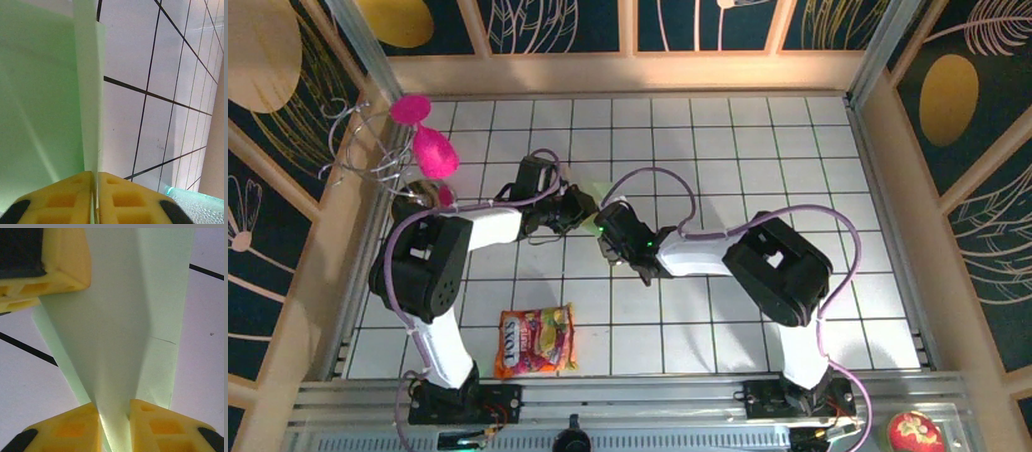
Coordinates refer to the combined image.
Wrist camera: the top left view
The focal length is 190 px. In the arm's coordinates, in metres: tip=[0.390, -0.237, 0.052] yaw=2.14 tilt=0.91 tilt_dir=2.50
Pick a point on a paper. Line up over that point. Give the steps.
Paper: pixel (22, 103)
Spot straight below the gripper: (47, 159)
Gap right in the picture ≈ -0.014 m
Gap up in the picture ≈ 0.037 m
Picture right, in the arm's axes = (cos(yaw), sin(yaw)) = (cos(2.14), sin(2.14)) = (-0.539, 0.842)
Picture up, in the arm's axes = (-sin(yaw), cos(yaw)) = (-0.842, -0.539)
Move = gap right × picture right + gap up × picture up = -0.014 × (-0.539, 0.842) + 0.037 × (-0.842, -0.539) = (-0.024, -0.032) m
New position = tip + move = (0.390, -0.237) + (-0.024, -0.032) = (0.366, -0.269) m
Length of the move = √((-0.024)² + (-0.032)²) = 0.040 m
Lined up before the move (within 0.02 m)? 0.040 ≥ 0.02, so no
